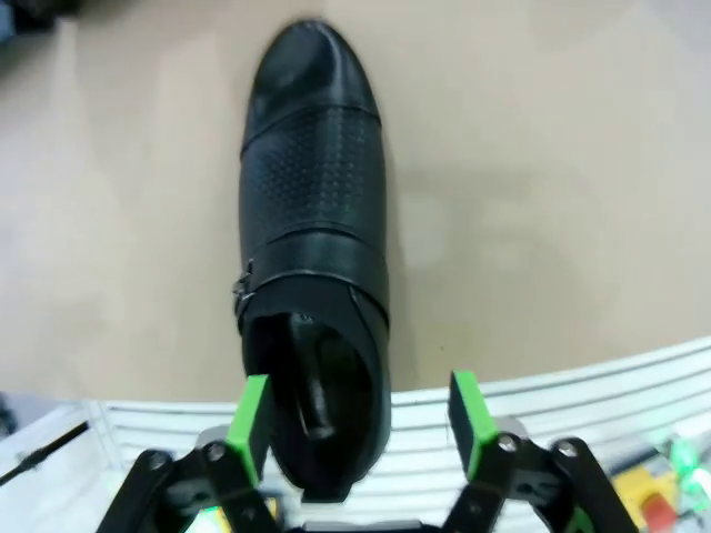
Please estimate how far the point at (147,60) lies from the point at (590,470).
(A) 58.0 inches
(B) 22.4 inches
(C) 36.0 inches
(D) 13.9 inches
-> D
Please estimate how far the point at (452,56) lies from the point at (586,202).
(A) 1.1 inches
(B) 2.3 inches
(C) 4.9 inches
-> C
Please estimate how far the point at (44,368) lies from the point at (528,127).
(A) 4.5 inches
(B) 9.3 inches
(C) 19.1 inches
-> C
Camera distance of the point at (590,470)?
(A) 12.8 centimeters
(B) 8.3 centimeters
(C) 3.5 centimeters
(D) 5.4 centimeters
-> B
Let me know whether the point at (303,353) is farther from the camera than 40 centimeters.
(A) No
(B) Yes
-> A
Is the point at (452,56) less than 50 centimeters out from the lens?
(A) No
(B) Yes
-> B
